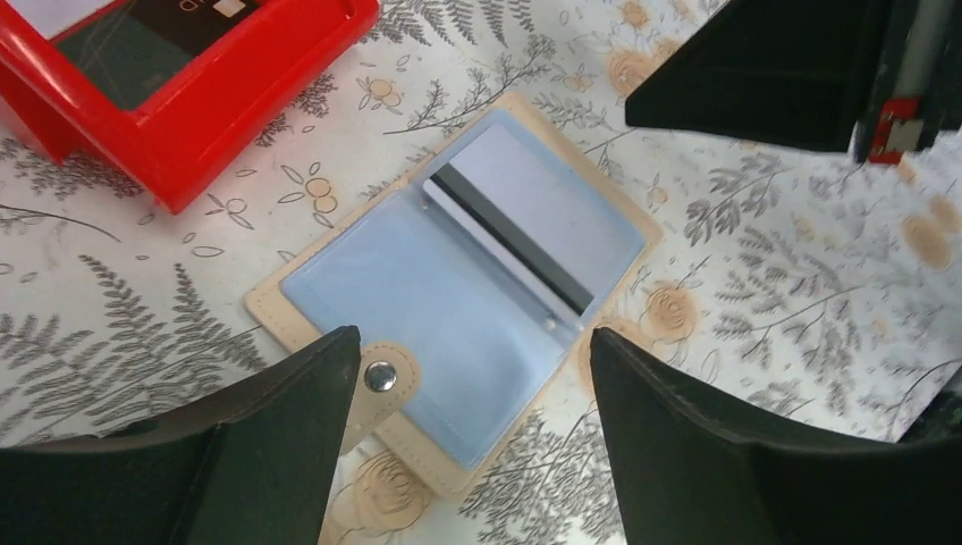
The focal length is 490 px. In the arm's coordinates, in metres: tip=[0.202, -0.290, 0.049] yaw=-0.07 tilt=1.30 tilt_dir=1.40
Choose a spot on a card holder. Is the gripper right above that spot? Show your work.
Card holder: at (472, 269)
Going straight down, the gripper lands at: (444, 366)
Offset right in the picture ≈ 0.010 m
Offset up in the picture ≈ 0.040 m
Picture right, in the arm's axes = (cos(yaw), sin(yaw)) = (cos(-0.07), sin(-0.07)) = (0.998, -0.070)
Picture up, in the arm's axes = (-sin(yaw), cos(yaw)) = (0.070, 0.998)
Move = offset right × picture right + offset up × picture up = 0.010 × (0.998, -0.070) + 0.040 × (0.070, 0.998) = (0.013, 0.039) m
Goal = tip + move = (0.202, -0.290) + (0.013, 0.039) = (0.215, -0.251) m
Distance to move = √(0.013² + 0.039²) = 0.041 m
Lined up (within 0.02 m)? 0.041 ≥ 0.02, so no
